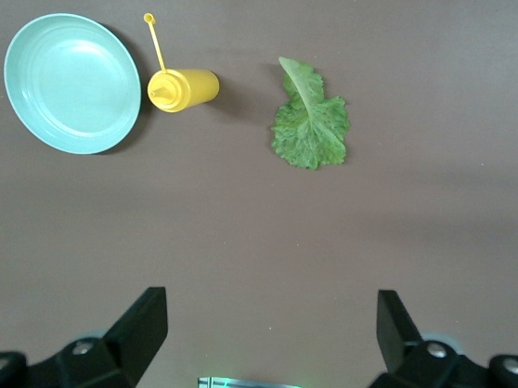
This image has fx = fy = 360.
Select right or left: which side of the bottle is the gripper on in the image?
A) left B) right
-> B
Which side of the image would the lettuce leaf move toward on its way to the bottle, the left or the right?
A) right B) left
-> B
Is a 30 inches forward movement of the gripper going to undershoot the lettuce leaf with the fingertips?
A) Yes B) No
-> B
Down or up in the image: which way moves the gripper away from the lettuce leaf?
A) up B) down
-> B
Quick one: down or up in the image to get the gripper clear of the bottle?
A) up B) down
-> B
